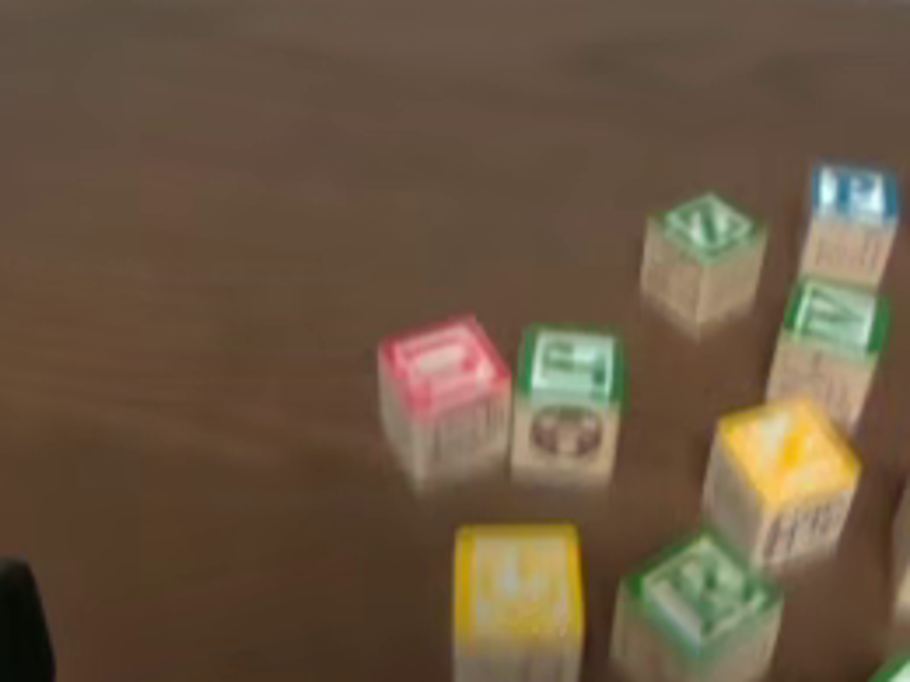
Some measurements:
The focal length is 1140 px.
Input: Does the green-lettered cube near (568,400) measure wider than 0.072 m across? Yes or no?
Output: no
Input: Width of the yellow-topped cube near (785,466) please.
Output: 0.045 m
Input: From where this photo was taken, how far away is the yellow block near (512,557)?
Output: 0.275 m
